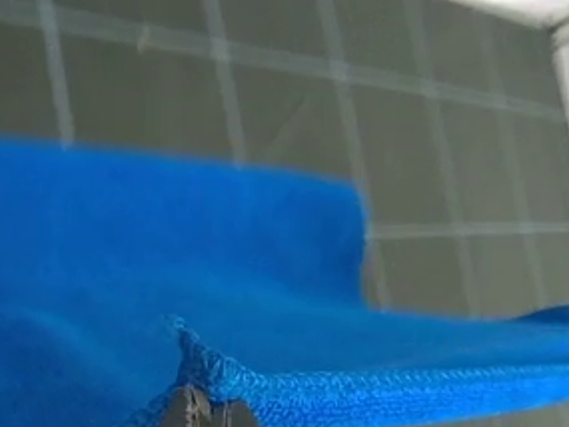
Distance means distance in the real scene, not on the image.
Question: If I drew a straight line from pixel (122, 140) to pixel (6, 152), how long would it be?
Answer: Measured point to point, pixel (122, 140) and pixel (6, 152) are 6.7 centimeters apart.

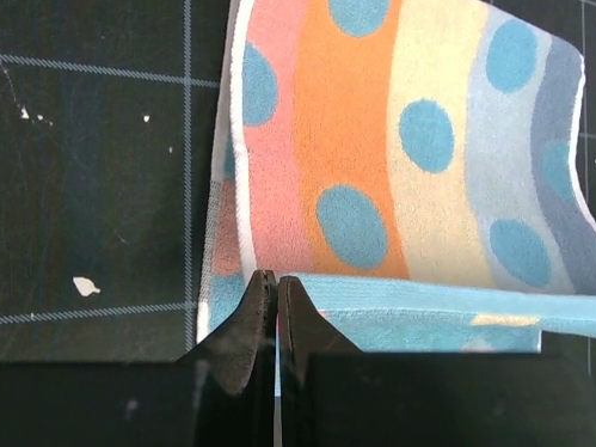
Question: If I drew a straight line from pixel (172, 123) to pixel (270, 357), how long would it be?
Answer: Measured point to point, pixel (172, 123) and pixel (270, 357) are 16.2 centimeters apart.

